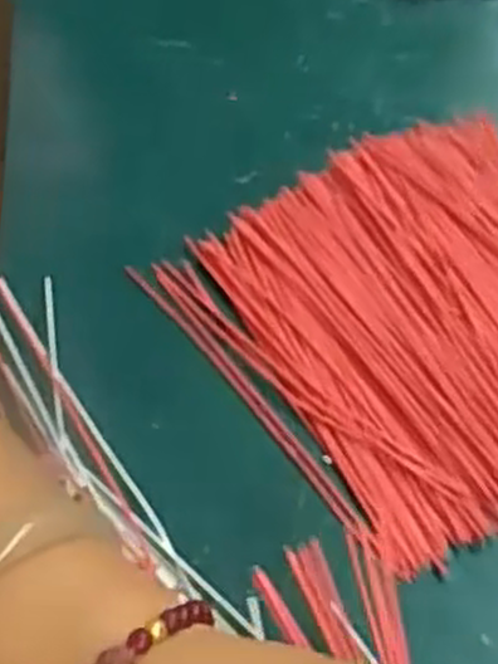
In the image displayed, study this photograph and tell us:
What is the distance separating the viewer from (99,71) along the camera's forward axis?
0.48 m

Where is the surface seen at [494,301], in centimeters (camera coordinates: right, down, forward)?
(8.2, -1.0, 33.7)

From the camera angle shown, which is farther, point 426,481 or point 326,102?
point 326,102

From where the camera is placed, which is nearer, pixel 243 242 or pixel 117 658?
pixel 117 658

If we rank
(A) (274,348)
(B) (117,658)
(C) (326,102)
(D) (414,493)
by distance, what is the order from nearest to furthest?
(B) (117,658), (D) (414,493), (A) (274,348), (C) (326,102)

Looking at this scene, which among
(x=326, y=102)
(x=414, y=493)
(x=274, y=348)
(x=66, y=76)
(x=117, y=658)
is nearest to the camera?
(x=117, y=658)

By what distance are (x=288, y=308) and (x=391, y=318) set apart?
37mm

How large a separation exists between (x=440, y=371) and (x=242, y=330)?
2.79 inches

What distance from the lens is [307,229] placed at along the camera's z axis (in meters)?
0.36

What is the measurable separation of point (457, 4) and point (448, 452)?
0.22 meters

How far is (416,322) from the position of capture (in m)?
0.34

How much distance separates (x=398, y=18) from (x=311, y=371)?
0.18m

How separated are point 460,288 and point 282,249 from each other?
0.214ft

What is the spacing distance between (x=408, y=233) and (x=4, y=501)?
170 mm

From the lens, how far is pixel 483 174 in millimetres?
370

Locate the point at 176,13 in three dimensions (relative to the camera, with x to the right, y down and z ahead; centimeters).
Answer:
(-3.4, -15.0, 50.5)

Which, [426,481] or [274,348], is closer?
[426,481]

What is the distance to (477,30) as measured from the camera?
1.407 ft

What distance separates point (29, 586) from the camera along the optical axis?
0.787 ft

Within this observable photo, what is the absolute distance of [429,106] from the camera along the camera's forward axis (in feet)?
1.34

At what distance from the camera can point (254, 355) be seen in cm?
34.3

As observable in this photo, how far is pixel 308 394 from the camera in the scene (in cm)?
33.2

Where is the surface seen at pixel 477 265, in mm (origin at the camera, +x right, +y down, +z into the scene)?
(78, -22, 343)
